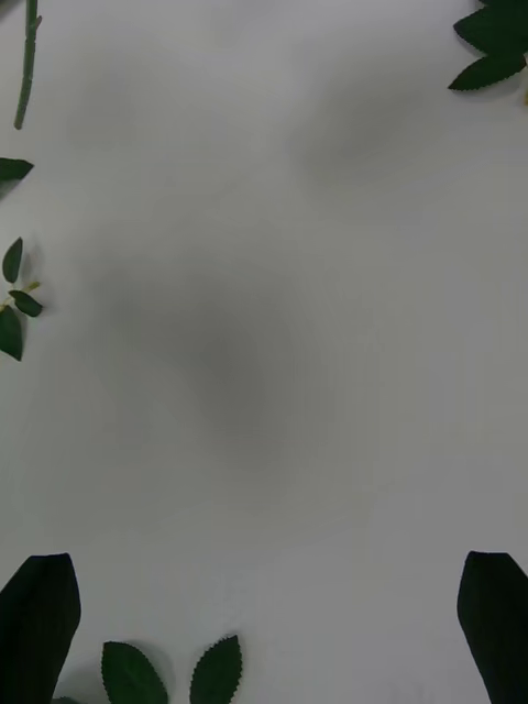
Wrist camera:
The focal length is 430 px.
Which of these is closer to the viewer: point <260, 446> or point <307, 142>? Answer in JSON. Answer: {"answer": "point <260, 446>"}
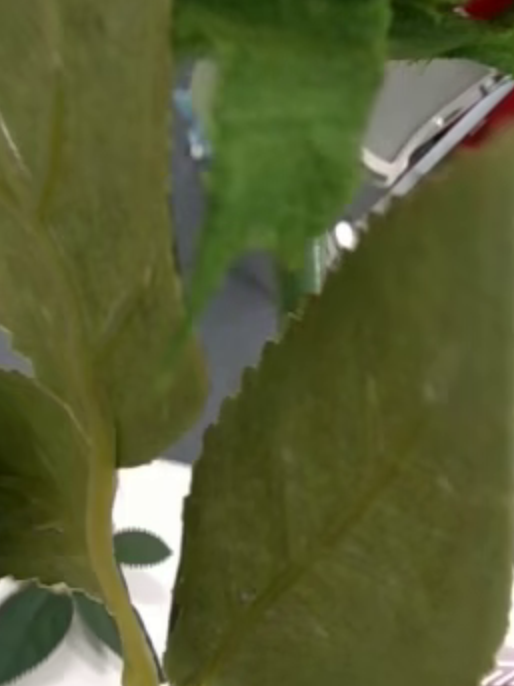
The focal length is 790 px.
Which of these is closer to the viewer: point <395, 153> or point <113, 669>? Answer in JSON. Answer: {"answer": "point <113, 669>"}
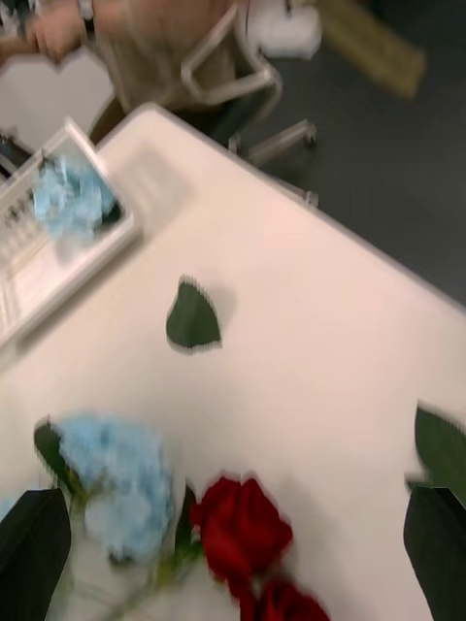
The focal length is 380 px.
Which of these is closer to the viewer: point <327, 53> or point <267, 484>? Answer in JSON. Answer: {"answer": "point <267, 484>"}
